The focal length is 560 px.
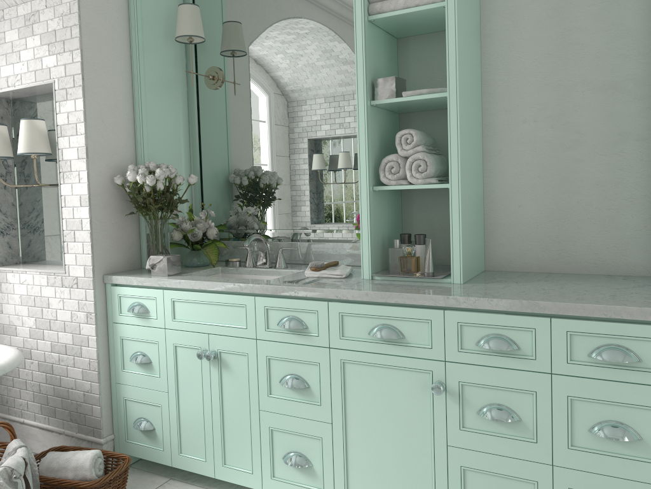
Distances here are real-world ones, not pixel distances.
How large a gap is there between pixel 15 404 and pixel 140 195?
1.66m

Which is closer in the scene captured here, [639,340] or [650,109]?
[639,340]

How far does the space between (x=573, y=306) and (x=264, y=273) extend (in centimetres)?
176

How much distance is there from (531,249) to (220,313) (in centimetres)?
159

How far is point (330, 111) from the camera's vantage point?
10.8 feet

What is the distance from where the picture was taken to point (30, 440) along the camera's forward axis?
3.55 m

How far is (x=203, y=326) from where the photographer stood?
291cm

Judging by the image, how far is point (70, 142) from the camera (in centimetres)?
319

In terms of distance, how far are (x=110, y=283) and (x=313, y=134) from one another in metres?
1.45

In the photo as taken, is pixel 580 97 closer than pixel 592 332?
No

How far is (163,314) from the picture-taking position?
303cm

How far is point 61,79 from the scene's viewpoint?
3193mm

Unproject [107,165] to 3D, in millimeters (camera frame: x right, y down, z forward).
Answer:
(-1263, -318, 3266)

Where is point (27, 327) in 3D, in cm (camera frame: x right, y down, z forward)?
(-185, 66, 349)

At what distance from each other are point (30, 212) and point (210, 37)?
164 centimetres

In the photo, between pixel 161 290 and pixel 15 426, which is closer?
pixel 161 290

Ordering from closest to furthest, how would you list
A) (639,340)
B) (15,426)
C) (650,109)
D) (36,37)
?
(639,340) < (650,109) < (36,37) < (15,426)

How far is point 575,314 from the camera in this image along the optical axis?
2.05 m

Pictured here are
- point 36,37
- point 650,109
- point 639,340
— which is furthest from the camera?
point 36,37

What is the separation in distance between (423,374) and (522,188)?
1.08m

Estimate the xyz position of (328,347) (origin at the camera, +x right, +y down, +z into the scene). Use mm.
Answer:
(13, 574, 2557)

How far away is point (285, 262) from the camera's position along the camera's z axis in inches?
130

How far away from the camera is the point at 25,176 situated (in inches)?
145
